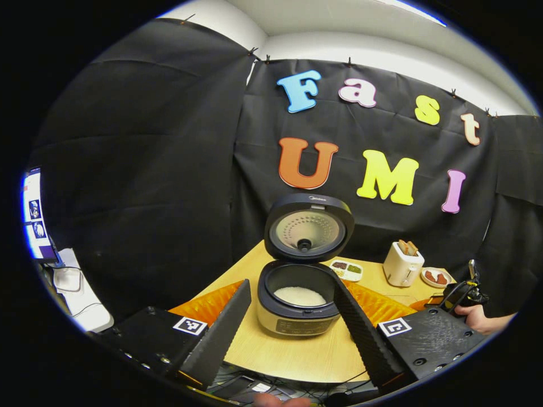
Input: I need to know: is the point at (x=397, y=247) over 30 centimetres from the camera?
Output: yes
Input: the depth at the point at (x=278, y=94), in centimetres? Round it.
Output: The camera is 87 centimetres from the point at (x=278, y=94).
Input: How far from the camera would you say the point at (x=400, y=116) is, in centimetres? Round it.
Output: Close to 70 centimetres.
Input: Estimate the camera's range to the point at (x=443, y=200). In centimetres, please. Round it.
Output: Somewhere near 67 centimetres.
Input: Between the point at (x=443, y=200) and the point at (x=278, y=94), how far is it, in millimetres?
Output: That's roughly 1191 millimetres.
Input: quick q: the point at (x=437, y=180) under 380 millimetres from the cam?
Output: no
